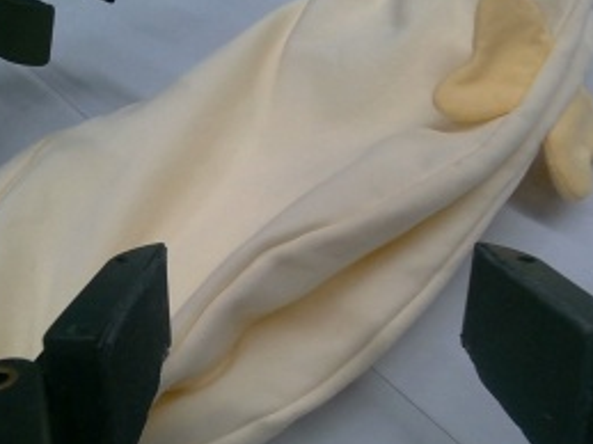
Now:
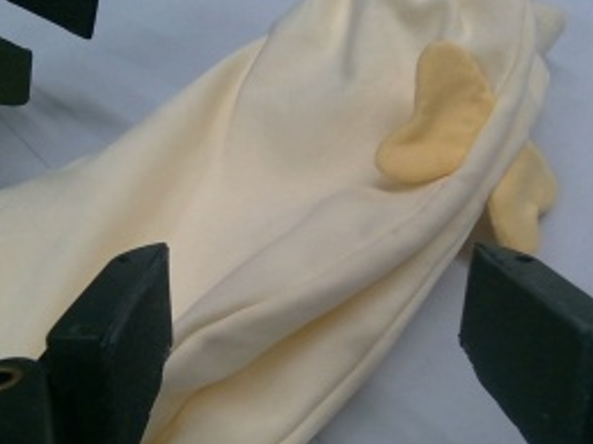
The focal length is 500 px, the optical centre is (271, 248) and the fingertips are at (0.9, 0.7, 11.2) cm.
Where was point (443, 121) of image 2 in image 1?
[501, 62]
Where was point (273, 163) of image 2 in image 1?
[323, 111]
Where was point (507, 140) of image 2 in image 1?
[564, 82]
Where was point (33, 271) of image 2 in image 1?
[86, 210]
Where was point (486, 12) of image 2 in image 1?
out of view
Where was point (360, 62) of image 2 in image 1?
[412, 11]
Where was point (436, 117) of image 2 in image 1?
[494, 58]
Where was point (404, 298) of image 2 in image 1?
[464, 230]
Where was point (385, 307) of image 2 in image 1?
[446, 238]
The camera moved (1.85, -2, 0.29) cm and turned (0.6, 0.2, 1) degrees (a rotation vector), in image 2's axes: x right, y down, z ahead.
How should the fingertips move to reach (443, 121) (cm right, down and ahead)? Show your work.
In image 1: (501, 62)
Lens distortion: small
Corrected for the turn = (501, 62) rotated by (-0.6, -0.2, -1) degrees = (495, 64)
Disparity in y = 64 - 121 = -57 px
Pixels from centre = 64 - 248 = -184 px
Depth = (focal length * move down - pixels from centre * move ahead) / disparity = (500 * (-2) - (-184) * 0.29) / (-57) = (-1000 - (-53.36)) / (-57) = -946.64 / (-57) = 16.6 cm
Right of the camera = (x - centre x) * depth / focal length = (443 - 271) * 16.6 / 500 = 5.7 cm
Down from the camera = (y - centre y) * depth / focal length = (121 - 248) * 16.6 / 500 = -4.2 cm
From the fingertips = (right, down, depth) - fingertips = (5.7, -4.2, 16.6) - (0.9, 0.7, 11.2) = (4.8, -4.9, 5.4) cm
Between the fingers? no
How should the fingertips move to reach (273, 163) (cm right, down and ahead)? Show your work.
In image 1: (323, 111)
Lens distortion: small
Corrected for the turn = (323, 111) rotated by (-0.6, -0.2, -1) degrees = (319, 116)
Disparity in y = 116 - 163 = -47 px
Pixels from centre = 116 - 248 = -132 px
Depth = (focal length * move down - pixels from centre * move ahead) / disparity = (500 * (-2) - (-132) * 0.29) / (-47) = (-1000 - (-38.28)) / (-47) = -961.72 / (-47) = 20.5 cm
Right of the camera = (x - centre x) * depth / focal length = (273 - 271) * 20.5 / 500 = 0.1 cm
Down from the camera = (y - centre y) * depth / focal length = (163 - 248) * 20.5 / 500 = -3.5 cm
From the fingertips = (right, down, depth) - fingertips = (0.1, -3.5, 20.5) - (0.9, 0.7, 11.2) = (-0.8, -4.2, 9.3) cm
Between the fingers? no
